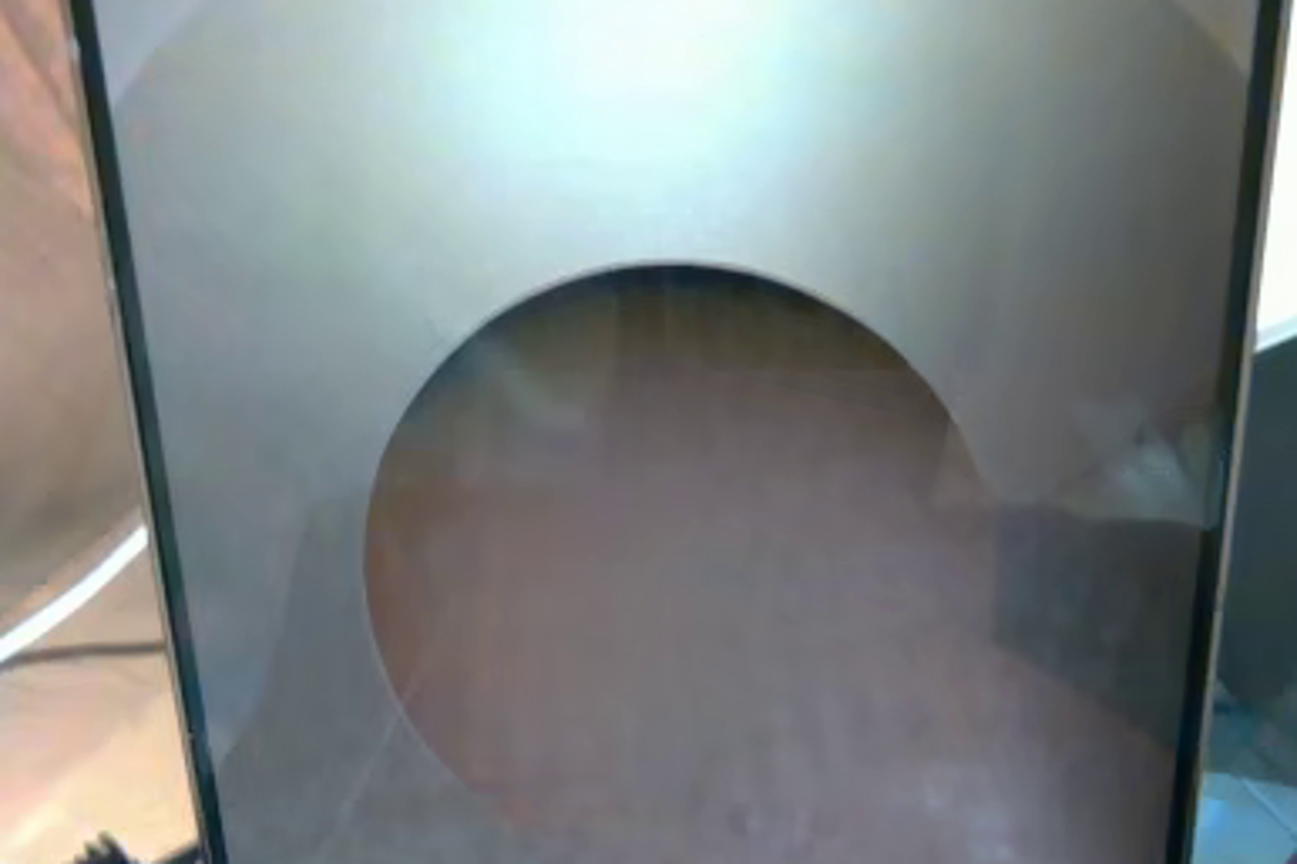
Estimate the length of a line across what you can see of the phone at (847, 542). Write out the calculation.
Actual size ≈ 8.3 cm
Opposite edges: (156, 542), (1221, 542)
Size in pixels = 1221 - 156 = 1065 px
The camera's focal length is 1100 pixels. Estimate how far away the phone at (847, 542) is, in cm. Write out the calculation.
Depth = focal length * actual size / size in pixels = 1100 * 8.3 / 1065 = 8.6 cm
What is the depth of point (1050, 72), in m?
0.076
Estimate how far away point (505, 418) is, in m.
0.082
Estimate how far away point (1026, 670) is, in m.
0.086
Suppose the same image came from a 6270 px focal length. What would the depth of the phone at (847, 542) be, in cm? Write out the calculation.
Depth = focal length * actual size / size in pixels = 6270 * 8.3 / 1065 = 48.9 cm
